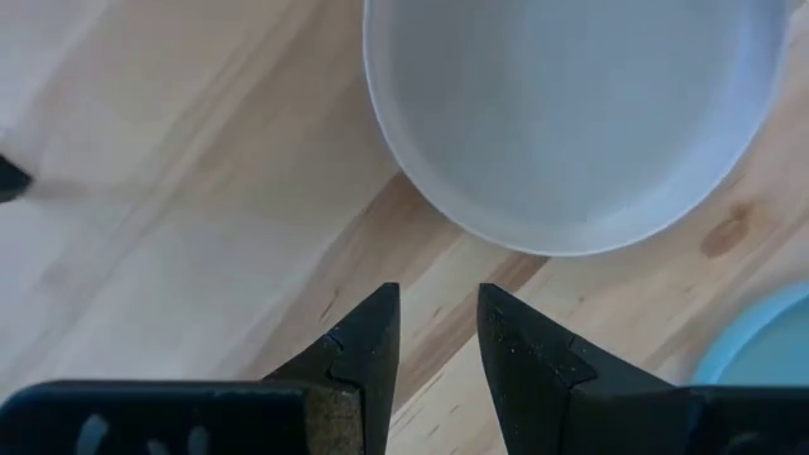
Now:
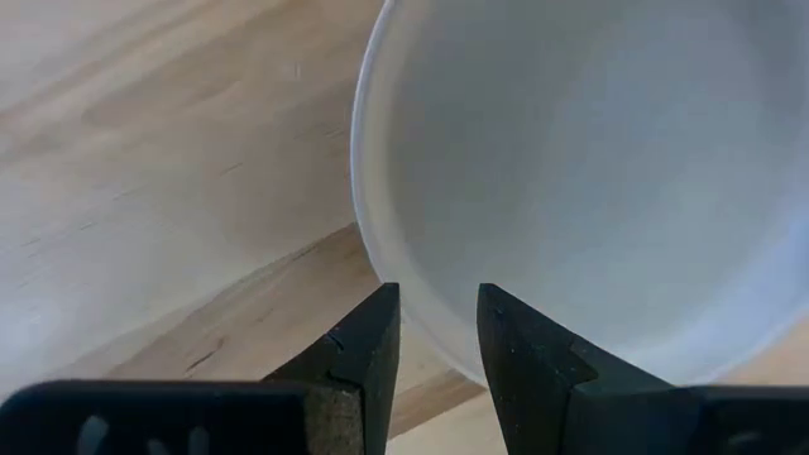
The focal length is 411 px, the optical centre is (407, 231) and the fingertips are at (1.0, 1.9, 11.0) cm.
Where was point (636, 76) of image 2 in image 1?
out of view
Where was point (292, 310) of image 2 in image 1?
[378, 250]
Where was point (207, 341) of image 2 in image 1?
[327, 294]
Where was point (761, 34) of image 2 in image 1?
out of view
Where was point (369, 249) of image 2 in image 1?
[420, 188]
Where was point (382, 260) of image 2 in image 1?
[433, 194]
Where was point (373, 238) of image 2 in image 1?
[419, 181]
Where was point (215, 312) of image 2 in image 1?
[324, 271]
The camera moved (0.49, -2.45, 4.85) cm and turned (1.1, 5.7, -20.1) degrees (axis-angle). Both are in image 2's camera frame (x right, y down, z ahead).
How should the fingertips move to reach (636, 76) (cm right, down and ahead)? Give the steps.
In image 1: out of view, so can't triangulate
Estimated depth ≈ 14.8 cm
Right of the camera = (x − centre x) × depth ÷ focal length = (636 − 407) × 14.8 ÷ 411 = 8.2 cm
Down from the camera = (y − centre y) × depth ÷ focal length = (76 − 231) × 14.8 ÷ 411 = -5.6 cm
Offset = (right, down, depth) − fingertips = (8.2, -5.6, 14.8) − (1.0, 1.9, 11.0) = (7.2, -7.5, 3.8) cm
Would the fingertips close on that exact spot? no
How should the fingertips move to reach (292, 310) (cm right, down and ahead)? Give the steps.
In image 1: (378, 250)
Lens distortion: small
Corrected for the turn = (378, 250) rotated by (-1.1, -5.7, 20.1) degrees = (331, 240)
Shift in y = 240 − 310 = -70 px
Pixels from centre = 240 − 231 = 9 px
Depth = (focal length × move down − pixels from centre × move ahead) ÷ shift = (411 × (-2.45) − 9 × 4.85) ÷ (-70) = (-1006.95 − 43.65) ÷ (-70) = -1050.6 ÷ (-70) = 15.0 cm
Right of the camera = (x − centre x) × depth ÷ focal length = (292 − 407) × 15.0 ÷ 411 = -4.2 cm
Down from the camera = (y − centre y) × depth ÷ focal length = (310 − 231) × 15.0 ÷ 411 = 2.9 cm
Offset = (right, down, depth) − fingertips = (-4.2, 2.9, 15.0) − (1.0, 1.9, 11.0) = (-5.2, 1.0, 4.0) cm
Would the fingertips close on that exact spot? no
